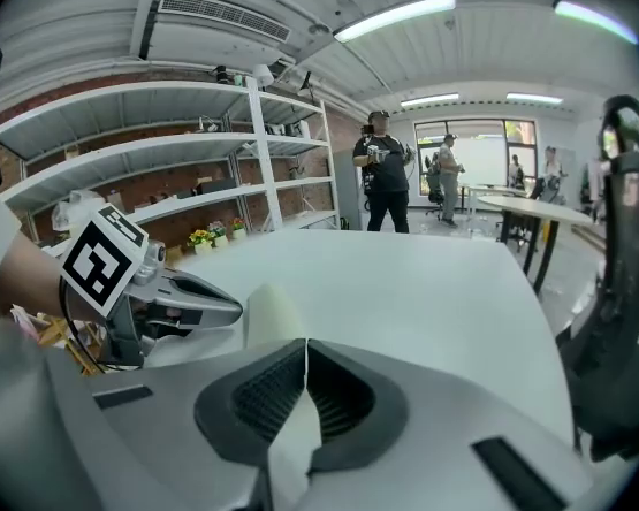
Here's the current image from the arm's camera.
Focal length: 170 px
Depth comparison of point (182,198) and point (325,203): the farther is point (325,203).
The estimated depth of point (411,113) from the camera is three hundred seventy-nine centimetres.
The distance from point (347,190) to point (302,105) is one hundred fifty-six centimetres.
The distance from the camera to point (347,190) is two hundred eighty-four centimetres.
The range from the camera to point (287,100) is one hundred thirty-five centimetres.
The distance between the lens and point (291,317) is twenty-three centimetres.
